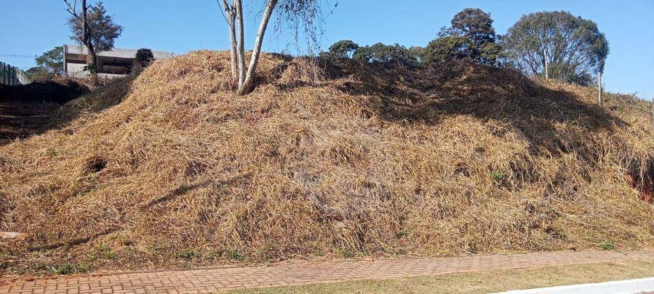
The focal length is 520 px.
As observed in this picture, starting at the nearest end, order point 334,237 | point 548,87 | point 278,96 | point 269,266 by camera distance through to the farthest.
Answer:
point 269,266
point 334,237
point 278,96
point 548,87

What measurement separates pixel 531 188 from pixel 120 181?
27.0ft

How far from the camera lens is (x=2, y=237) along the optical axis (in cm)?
697

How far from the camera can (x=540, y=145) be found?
12273mm

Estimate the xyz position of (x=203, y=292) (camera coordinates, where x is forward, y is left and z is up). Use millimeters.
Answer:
(5379, 1290, -1517)

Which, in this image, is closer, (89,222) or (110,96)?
(89,222)

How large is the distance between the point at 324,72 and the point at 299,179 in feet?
17.3

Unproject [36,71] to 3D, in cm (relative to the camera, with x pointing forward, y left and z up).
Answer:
(4491, 2536, 654)

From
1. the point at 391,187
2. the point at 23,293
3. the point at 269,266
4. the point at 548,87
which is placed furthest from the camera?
the point at 548,87

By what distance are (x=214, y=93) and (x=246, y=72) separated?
925 mm

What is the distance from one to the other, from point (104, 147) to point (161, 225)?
3.03 m

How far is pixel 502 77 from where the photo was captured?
51.1 ft

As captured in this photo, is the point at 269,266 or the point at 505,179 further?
the point at 505,179

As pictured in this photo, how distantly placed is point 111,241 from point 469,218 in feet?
19.9

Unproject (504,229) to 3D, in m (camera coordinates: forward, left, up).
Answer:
(9.30, -3.20, -1.48)

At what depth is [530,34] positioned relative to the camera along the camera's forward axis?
34.8 metres

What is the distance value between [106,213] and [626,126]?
44.0ft

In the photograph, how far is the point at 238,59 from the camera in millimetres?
12078

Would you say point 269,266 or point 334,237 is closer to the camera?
point 269,266

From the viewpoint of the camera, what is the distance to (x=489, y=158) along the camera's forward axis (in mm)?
11266

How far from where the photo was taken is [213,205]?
27.3 feet

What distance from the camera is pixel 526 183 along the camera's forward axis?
1112cm

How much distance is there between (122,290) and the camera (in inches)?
211
